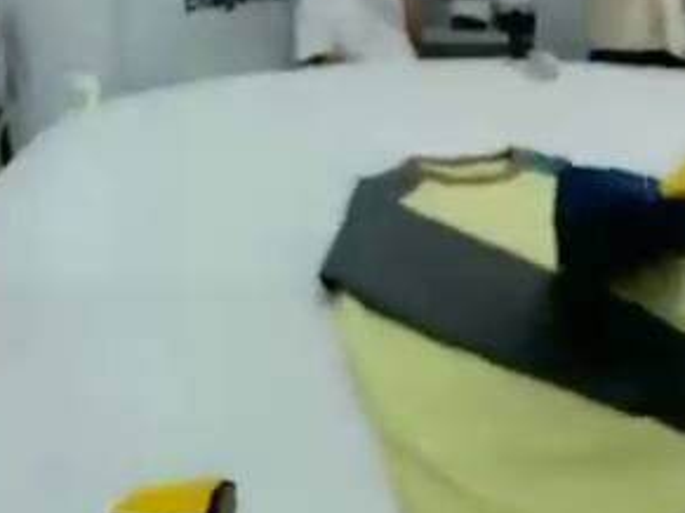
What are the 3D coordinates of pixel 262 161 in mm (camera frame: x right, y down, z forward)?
(-102, -113, 601)

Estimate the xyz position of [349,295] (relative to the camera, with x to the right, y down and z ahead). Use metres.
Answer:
(0.004, 0.025, 0.330)

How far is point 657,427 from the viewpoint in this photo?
211 mm

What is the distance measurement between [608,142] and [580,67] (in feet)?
2.356

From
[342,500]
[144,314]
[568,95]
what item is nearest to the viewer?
[342,500]

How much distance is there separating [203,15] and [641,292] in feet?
9.169

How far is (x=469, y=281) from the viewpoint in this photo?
34.1cm

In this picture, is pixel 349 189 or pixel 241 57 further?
pixel 241 57

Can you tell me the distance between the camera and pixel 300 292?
0.358m

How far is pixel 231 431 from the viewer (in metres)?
0.253

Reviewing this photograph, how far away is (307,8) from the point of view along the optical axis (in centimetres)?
161.7

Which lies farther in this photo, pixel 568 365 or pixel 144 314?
pixel 144 314

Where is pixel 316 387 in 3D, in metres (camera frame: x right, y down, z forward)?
(-0.017, 0.072, 0.277)

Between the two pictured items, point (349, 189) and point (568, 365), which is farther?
point (349, 189)

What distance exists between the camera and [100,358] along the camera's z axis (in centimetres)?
31.3

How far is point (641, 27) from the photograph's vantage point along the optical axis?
124.5cm

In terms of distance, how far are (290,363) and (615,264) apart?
0.197 meters

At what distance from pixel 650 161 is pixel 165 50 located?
2676 millimetres

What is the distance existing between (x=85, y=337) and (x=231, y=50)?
2.647 metres

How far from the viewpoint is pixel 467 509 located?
0.641ft

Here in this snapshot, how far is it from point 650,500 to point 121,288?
39.3 cm

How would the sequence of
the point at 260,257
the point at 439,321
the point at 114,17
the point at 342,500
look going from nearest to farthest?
the point at 342,500, the point at 439,321, the point at 260,257, the point at 114,17

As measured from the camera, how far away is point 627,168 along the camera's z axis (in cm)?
52.6
